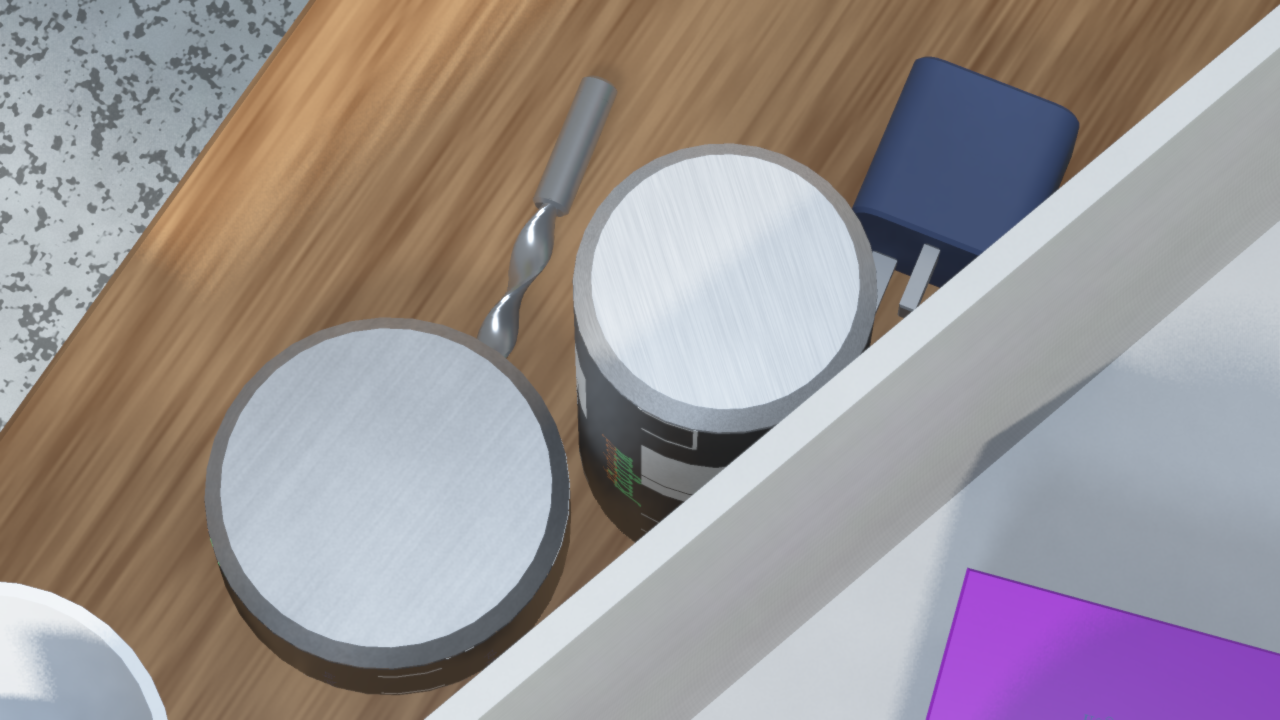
the point at 967,699 z distance from camera	105.1 cm
the point at 191,592 camera depth	112.3 cm
measured distance the plug at 957,173 to the point at 874,707	12.8 cm
straight-line distance the can at 389,505 to the point at 286,566	2.8 cm
depth to the can at 389,505	109.3 cm
the point at 874,707 z-depth	111.2 cm
